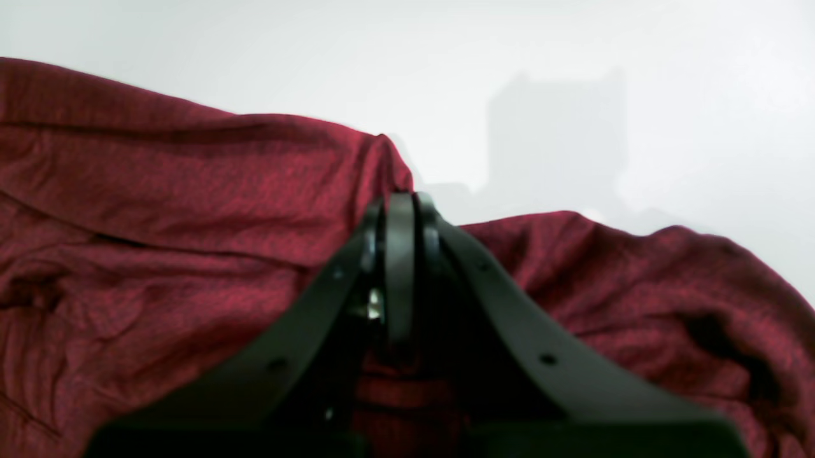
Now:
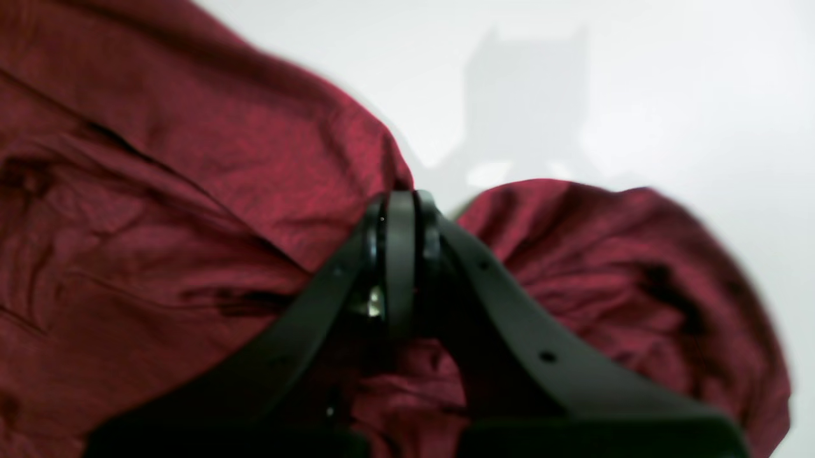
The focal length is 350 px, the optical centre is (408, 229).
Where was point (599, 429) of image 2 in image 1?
on the gripper
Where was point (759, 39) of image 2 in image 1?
out of view
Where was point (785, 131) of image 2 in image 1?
out of view
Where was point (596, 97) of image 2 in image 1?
out of view
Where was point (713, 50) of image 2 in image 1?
out of view
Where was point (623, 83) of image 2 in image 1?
out of view
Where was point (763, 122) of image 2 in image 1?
out of view
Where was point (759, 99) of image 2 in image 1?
out of view
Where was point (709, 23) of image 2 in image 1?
out of view
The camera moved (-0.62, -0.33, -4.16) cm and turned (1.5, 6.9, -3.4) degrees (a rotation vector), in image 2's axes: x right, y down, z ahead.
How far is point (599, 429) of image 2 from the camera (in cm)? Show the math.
In image 1: it moves with the camera, so can't triangulate
Depth ≈ 3.9 cm
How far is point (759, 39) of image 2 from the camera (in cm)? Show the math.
In image 1: out of view, so can't triangulate
Depth ≈ 12.1 cm
